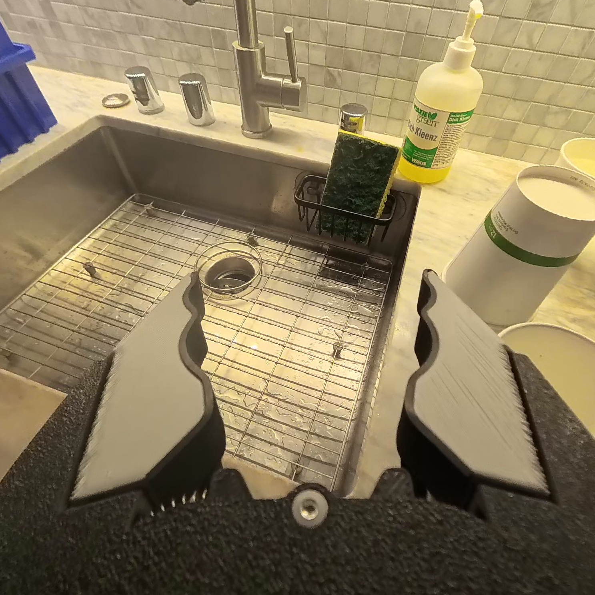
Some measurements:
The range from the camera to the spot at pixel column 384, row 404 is 27.6 centimeters.
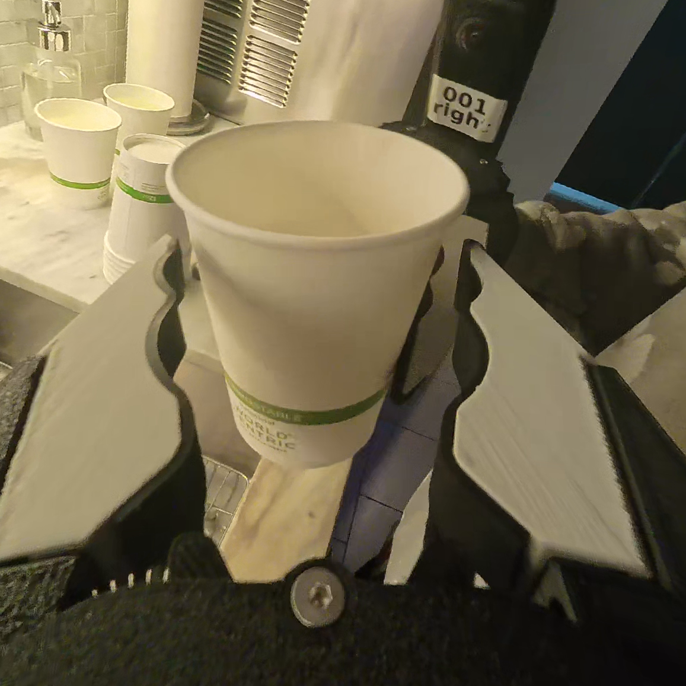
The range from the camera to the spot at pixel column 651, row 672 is 5.5 centimeters.
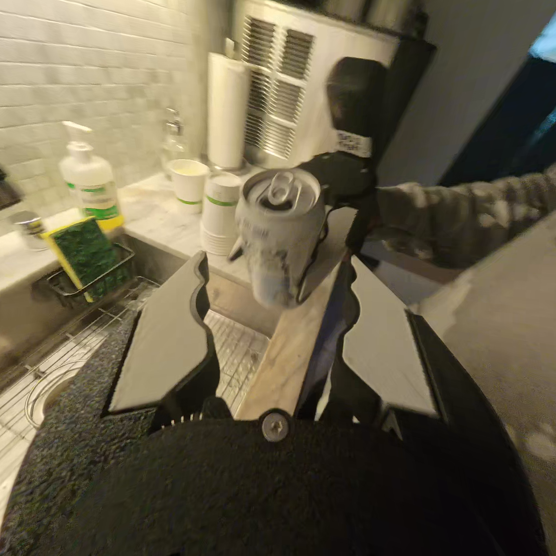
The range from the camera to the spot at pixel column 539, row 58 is 267.1 centimeters.
